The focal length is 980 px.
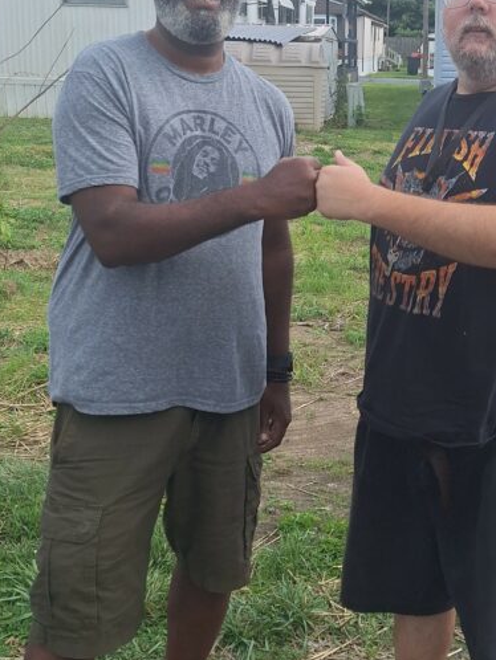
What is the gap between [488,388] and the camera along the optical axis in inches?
76.6

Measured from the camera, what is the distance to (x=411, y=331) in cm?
203

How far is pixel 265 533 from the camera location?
349 cm

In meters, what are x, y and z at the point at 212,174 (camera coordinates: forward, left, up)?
(2.07, 0.07, 0.33)

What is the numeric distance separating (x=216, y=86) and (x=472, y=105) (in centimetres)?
55

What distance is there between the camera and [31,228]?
28.3ft

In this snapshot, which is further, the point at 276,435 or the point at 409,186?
the point at 276,435

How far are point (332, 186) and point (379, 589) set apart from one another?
964mm

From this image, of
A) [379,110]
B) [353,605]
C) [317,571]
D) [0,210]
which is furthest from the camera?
[379,110]

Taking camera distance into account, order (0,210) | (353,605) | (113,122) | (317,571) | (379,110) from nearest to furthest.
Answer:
(113,122) < (353,605) < (317,571) < (0,210) < (379,110)

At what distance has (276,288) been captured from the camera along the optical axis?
2439 mm

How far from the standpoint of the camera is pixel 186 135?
2038mm

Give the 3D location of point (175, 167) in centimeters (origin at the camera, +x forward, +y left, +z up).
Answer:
(203, 15, 34)

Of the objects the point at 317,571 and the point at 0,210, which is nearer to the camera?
the point at 317,571

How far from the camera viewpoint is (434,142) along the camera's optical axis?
206 cm

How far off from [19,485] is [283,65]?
49.0 ft

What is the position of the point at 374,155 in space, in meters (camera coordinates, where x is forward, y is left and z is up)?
(13.91, -1.82, 2.51)

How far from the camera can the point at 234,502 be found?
2283 millimetres

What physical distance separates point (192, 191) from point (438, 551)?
0.94 metres

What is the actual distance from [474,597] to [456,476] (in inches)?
9.5

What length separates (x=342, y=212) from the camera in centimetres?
177

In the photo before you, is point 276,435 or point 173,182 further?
point 276,435

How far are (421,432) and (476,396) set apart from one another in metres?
0.14
